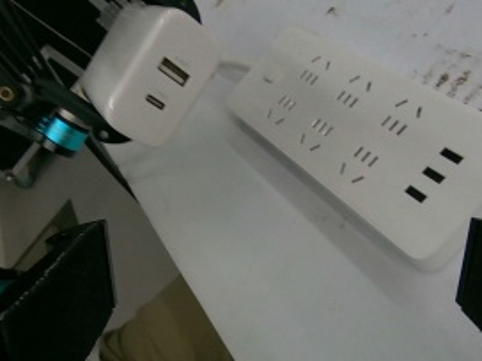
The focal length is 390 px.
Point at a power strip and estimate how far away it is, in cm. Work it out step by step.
Pixel: (417, 160)
Edge pixels: (332, 192), (422, 85)
Apparent span = sqrt((422 - 332)^2 + (192 - 85)^2) = 140 px
Actual span: about 8.5 cm
Distance = focal length * actual span / apparent span = 390 * 8.5 / 140 = 23.7 cm
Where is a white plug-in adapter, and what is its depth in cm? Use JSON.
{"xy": [155, 62], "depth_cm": 13.1}
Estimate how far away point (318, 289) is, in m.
0.258
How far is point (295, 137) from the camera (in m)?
0.278
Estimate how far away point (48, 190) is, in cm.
214.3
